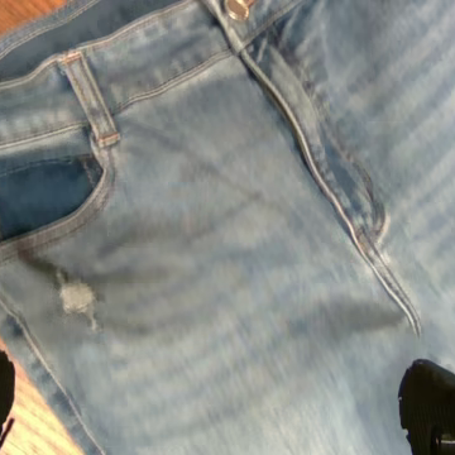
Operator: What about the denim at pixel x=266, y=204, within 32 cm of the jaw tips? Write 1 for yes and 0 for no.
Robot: 1
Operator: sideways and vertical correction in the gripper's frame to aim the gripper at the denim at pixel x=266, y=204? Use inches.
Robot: 1.4 in to the right, then 1.0 in down
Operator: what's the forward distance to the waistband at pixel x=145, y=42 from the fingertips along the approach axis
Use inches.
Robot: 7.6 in
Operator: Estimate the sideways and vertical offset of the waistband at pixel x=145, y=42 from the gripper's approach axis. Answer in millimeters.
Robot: 37 mm to the left, then 65 mm up
